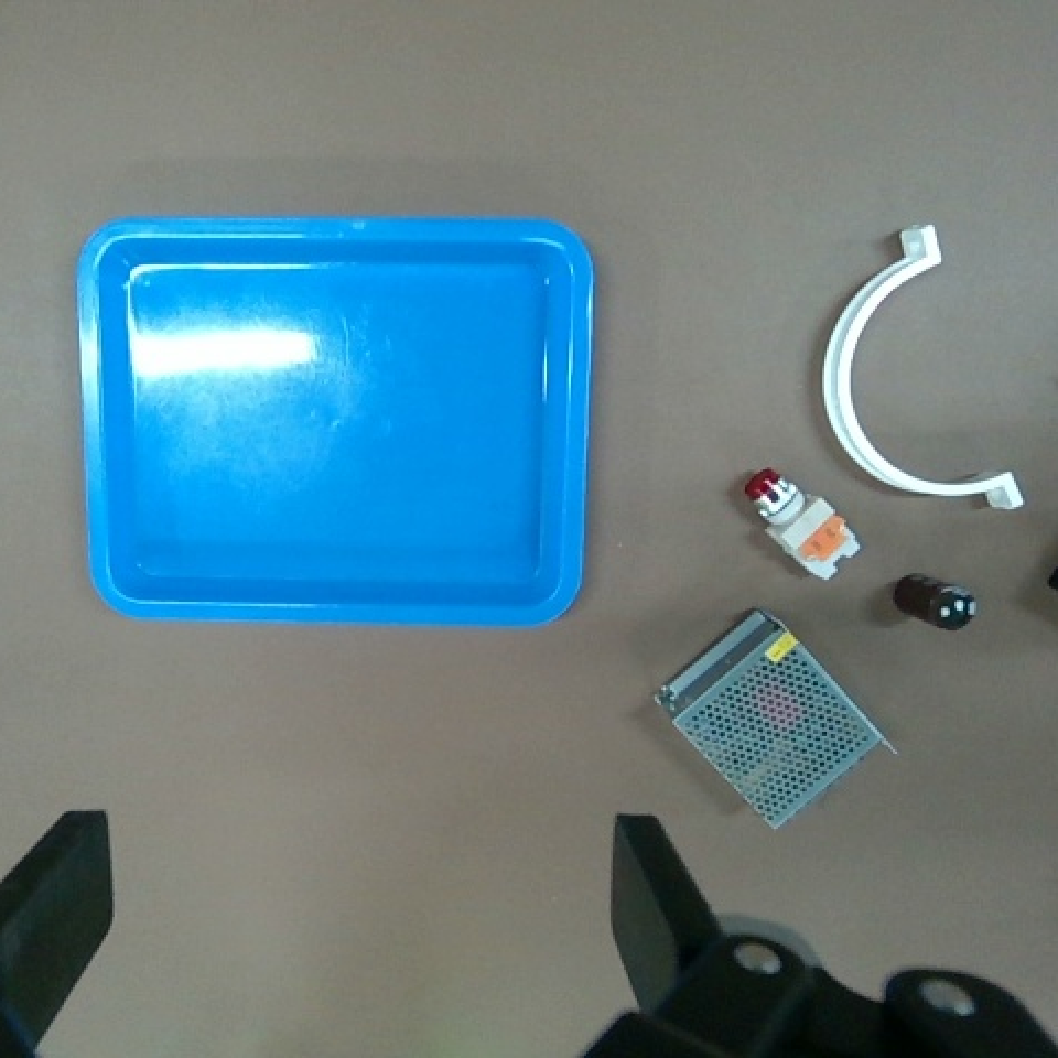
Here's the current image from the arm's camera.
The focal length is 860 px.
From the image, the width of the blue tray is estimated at 33.1 cm.
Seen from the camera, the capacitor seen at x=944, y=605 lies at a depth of 54.6 cm.
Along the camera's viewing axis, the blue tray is 58.8 cm out.
